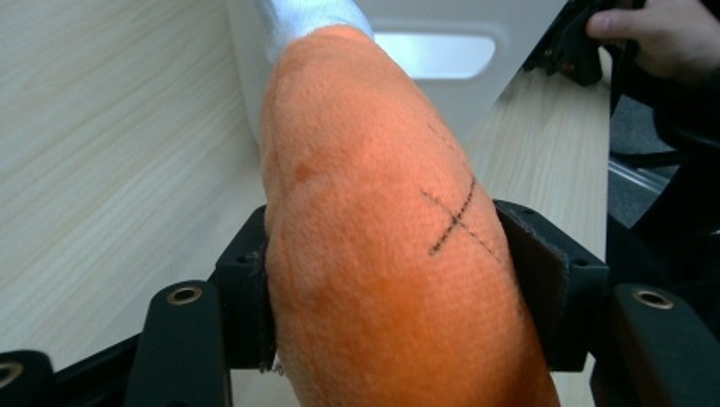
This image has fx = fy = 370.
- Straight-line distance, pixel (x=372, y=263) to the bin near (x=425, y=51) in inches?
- 6.2 inches
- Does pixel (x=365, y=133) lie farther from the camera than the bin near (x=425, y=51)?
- No
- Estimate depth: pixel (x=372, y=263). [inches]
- 2.4 inches
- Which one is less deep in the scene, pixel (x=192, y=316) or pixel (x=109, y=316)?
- Pixel (x=192, y=316)
